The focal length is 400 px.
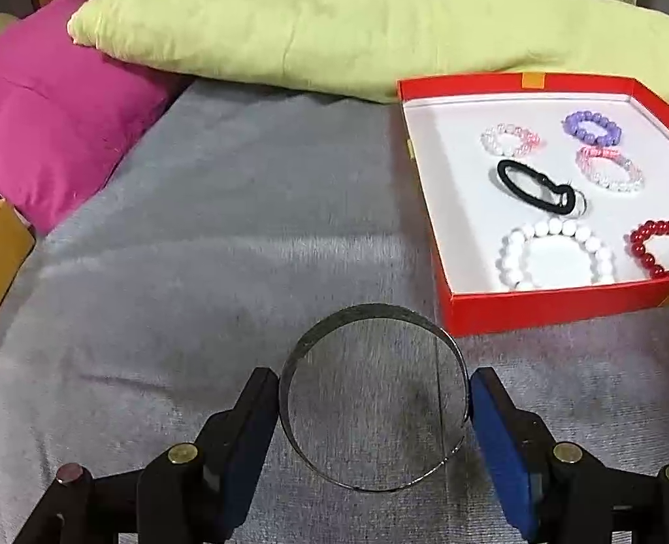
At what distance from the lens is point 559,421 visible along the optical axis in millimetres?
145

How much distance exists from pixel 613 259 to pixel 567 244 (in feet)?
0.100

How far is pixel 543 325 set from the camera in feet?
0.582

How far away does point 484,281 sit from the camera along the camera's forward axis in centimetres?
20.1

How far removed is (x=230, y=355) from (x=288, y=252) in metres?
0.077

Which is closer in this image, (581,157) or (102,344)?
(102,344)

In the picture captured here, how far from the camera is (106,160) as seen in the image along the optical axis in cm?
37.5

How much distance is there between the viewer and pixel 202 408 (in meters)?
0.181

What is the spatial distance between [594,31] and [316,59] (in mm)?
333

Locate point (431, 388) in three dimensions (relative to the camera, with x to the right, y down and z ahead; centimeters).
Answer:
(4.0, 4.9, 16.0)

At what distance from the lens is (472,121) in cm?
31.7

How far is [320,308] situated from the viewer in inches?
8.45

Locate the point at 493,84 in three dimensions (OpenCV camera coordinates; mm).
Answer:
(150, -183, 335)

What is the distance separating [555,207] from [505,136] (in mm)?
101

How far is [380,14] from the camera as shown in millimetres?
357

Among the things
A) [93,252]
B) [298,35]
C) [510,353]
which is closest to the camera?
[510,353]

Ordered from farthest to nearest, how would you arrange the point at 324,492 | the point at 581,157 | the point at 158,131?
the point at 158,131 > the point at 581,157 > the point at 324,492

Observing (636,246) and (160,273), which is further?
(160,273)

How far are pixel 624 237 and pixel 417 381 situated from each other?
163mm

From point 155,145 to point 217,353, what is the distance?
29.3cm

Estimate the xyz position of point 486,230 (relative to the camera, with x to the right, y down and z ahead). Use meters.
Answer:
(0.090, -0.025, 0.226)

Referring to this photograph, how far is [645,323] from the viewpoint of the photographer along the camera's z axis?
163 mm

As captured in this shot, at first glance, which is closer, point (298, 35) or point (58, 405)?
point (58, 405)
